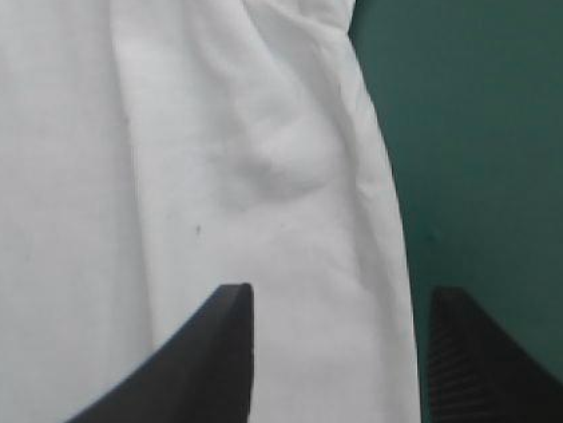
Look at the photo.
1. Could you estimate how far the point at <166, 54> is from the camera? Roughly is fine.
It's roughly 29 cm from the lens.
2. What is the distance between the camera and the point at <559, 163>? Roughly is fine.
It's 26 cm away.
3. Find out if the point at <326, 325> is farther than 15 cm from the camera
yes
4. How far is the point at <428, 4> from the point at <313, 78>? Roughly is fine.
About 6 cm, straight-line.
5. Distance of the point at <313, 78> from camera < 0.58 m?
yes
